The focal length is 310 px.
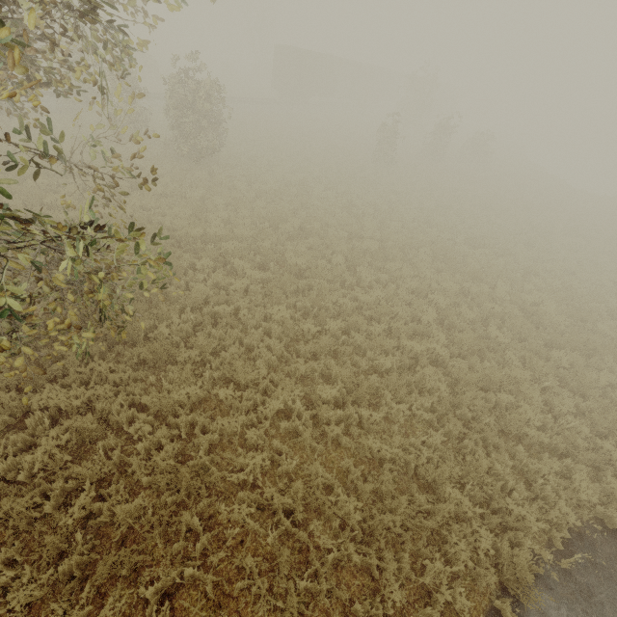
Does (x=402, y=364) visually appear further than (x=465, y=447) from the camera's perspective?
Yes

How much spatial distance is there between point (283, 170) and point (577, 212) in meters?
22.5

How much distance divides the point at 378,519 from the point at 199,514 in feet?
9.57

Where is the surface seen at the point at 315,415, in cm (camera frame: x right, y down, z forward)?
(16, 236, 677)

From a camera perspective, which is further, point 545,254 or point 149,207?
point 545,254

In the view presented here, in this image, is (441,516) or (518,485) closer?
(441,516)

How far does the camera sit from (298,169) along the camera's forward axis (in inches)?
727

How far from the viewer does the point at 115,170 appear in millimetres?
3990

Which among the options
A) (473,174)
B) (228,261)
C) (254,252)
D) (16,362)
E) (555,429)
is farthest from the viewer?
(473,174)

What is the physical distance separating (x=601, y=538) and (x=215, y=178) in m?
16.8

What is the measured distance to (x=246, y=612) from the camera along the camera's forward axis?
14.1ft

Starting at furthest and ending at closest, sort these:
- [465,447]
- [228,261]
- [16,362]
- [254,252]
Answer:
[254,252] > [228,261] > [465,447] > [16,362]

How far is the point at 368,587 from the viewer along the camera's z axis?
4734mm

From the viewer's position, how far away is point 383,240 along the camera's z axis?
13789 mm

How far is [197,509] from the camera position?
487cm

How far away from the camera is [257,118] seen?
91.1ft

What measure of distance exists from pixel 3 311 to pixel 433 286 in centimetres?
1071

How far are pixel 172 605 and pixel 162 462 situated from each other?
1831 mm

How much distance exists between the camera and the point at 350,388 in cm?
721

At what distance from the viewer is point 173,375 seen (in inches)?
256

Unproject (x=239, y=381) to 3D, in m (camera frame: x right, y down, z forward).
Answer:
(-1.56, 1.65, 6.99)
